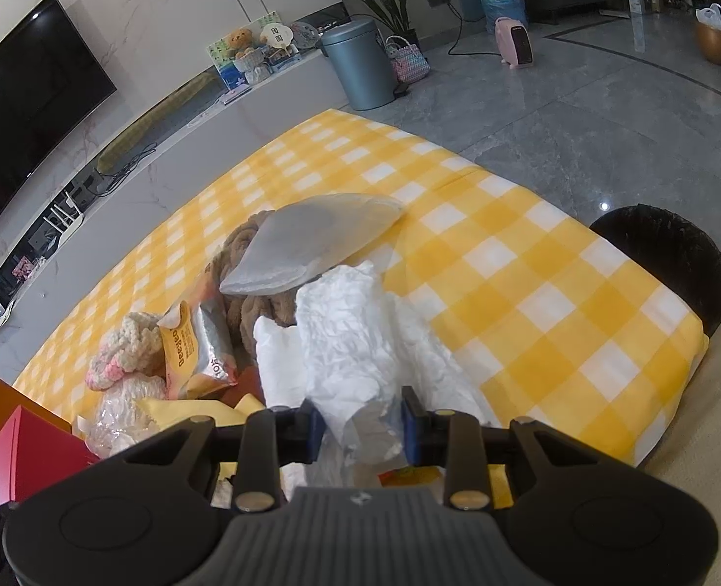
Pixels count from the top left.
Question: depth of the white plastic bag near <355, 331>
(Unit: meters)
Answer: Roughly 0.14 meters from the viewpoint.

Question: Does the spot at <86, 138> fall at a range of less than 2.4 meters from the camera?
Answer: Yes.

Question: Could you estimate how far the black round stool near <673, 258> is from the camera in meters?
Answer: Roughly 0.40 meters.

Question: In three-dimensional space, how far apart are the spot at <494, 71> and the grey bin near <360, 62> in meters?
Answer: That's roughly 0.62 meters.

